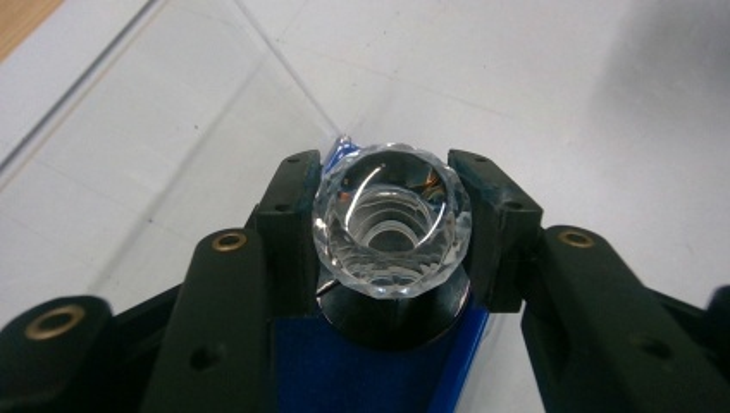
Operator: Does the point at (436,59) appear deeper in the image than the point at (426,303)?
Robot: yes
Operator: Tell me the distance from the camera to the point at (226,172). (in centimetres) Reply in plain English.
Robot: It's 18.3 cm away.
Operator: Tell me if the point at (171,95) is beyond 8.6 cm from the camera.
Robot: yes
